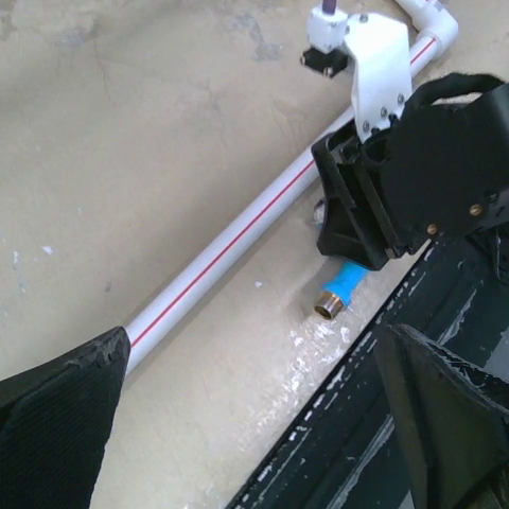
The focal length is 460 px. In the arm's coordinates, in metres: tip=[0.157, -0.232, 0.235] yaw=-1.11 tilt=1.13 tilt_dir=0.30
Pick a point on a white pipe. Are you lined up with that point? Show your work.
White pipe: pixel (191, 285)
Where the gripper would land if lowered straight down: (183, 364)
Gap right in the image: about -0.001 m
Gap up in the image: about 0.057 m
Image right, in the arm's axes = (cos(yaw), sin(yaw)) = (cos(-1.11), sin(-1.11)) = (0.445, -0.896)
Image up, in the arm's axes = (-sin(yaw), cos(yaw)) = (0.896, 0.445)
Move = gap right * image right + gap up * image up = -0.001 * (0.445, -0.896) + 0.057 * (0.896, 0.445) = (0.051, 0.026) m
New position = tip + move = (0.157, -0.232) + (0.051, 0.026) = (0.208, -0.206) m
Length of the move = sqrt(0.051^2 + 0.026^2) = 0.057 m
Lined up (within 0.02 m)? 0.057 >= 0.02, so no
